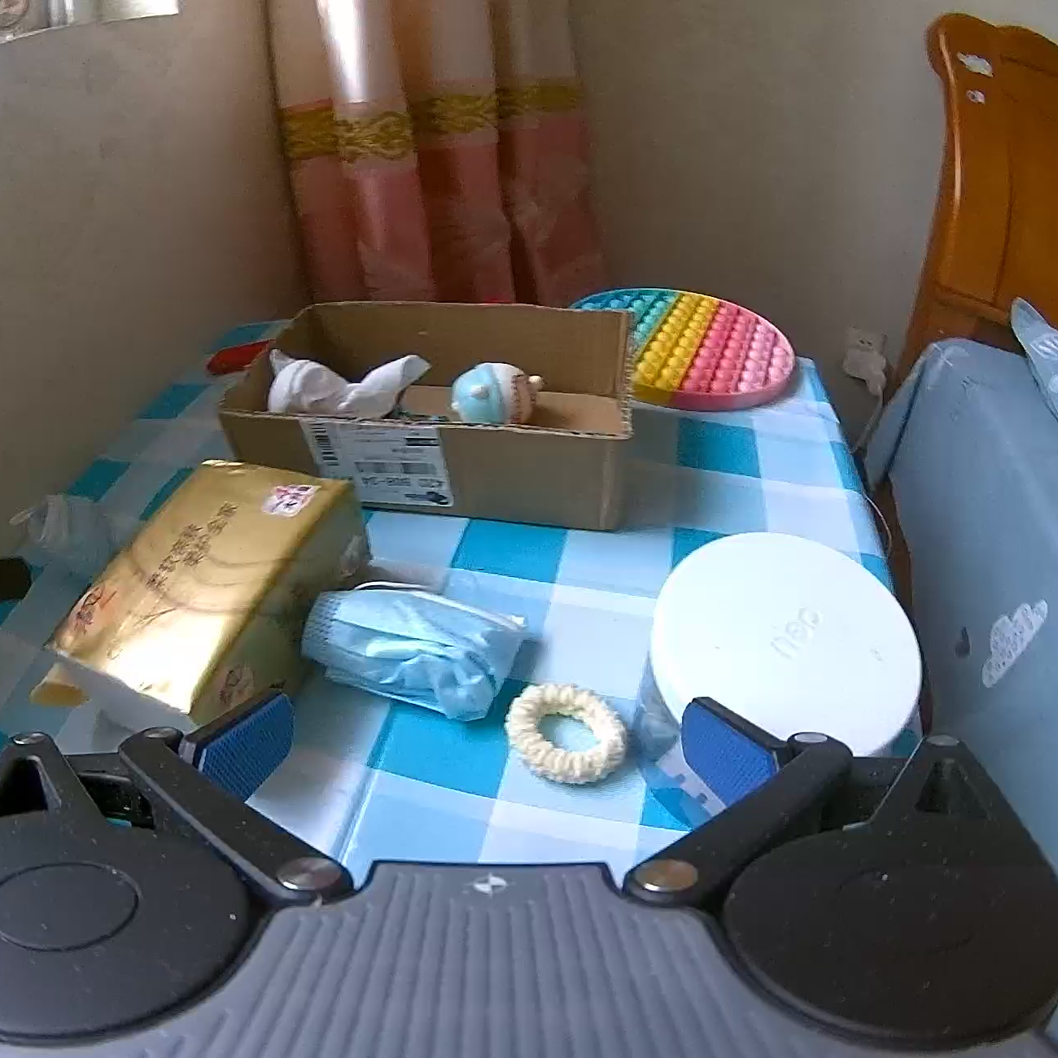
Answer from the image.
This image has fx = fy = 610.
<question>Give your best guess for how wide the cream scrunchie is.
a. 8.4 cm
b. 4.7 cm
c. 1.5 cm
d. 2.7 cm</question>
<answer>b</answer>
<question>Which is nearest the camera out of the round pale blue plush toy @ <499, 395> and the cardboard box @ <553, 468>?
a. the cardboard box
b. the round pale blue plush toy</question>
<answer>a</answer>
<question>How far is the cream scrunchie from where the picture was taken?
a. 21.3 cm
b. 43.3 cm
c. 88.0 cm</question>
<answer>a</answer>
<question>At what distance from the camera does the rainbow pop toy @ <706, 354> appear?
a. 42.6 cm
b. 82.4 cm</question>
<answer>a</answer>
